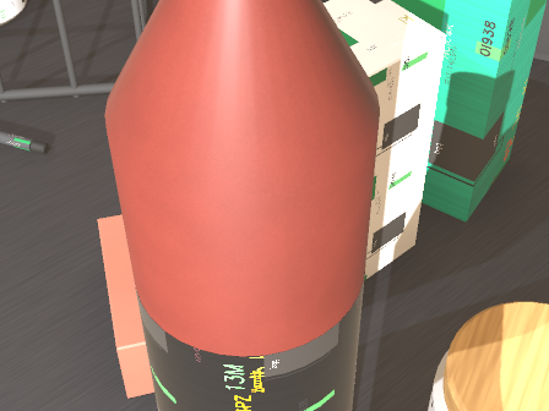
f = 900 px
Query: which is deeper the jar at [528, 394] or point [368, 374]
1. the jar at [528, 394]
2. point [368, 374]
Result: 2. point [368, 374]
Query: Quick one: depth of the box at [484, 11]?
1. 65.0 centimetres
2. 46.3 centimetres
3. 91.0 centimetres
Result: 2. 46.3 centimetres
Query: So which is further, point [146, 39] or point [405, 66]?
1. point [146, 39]
2. point [405, 66]
Result: 2. point [405, 66]
Query: Camera-to-point [65, 111] range?
1. 31.9 centimetres
2. 65.0 centimetres
Result: 2. 65.0 centimetres
Query: Compute the depth of point [326, 277] in camera coordinates.
1. 138.8 centimetres
2. 64.7 centimetres
3. 30.1 centimetres
Result: 3. 30.1 centimetres
Query: Is it point [439, 176] or point [503, 4] that's closer to the camera?
1. point [503, 4]
2. point [439, 176]
Result: 1. point [503, 4]
Query: Checking: how far is the jar at [528, 394] from the box at [484, 11]?
1. 94.9 centimetres
2. 21.6 centimetres
3. 45.3 centimetres
Result: 2. 21.6 centimetres
